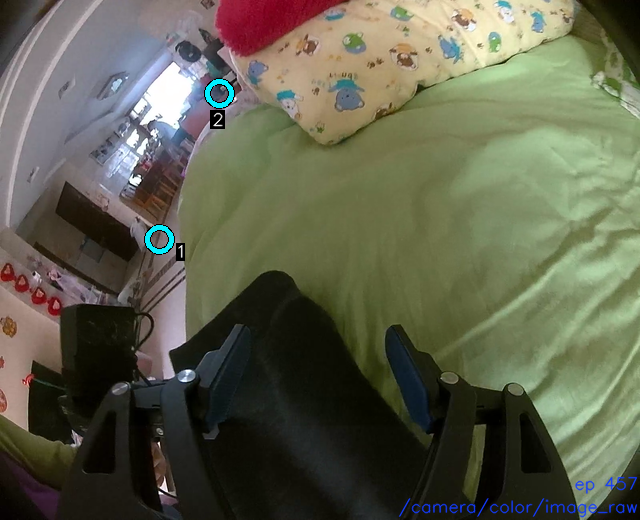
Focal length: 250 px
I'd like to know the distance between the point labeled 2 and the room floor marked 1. about 2.232 m
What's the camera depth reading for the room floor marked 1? about 3.006 m
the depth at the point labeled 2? about 1.763 m
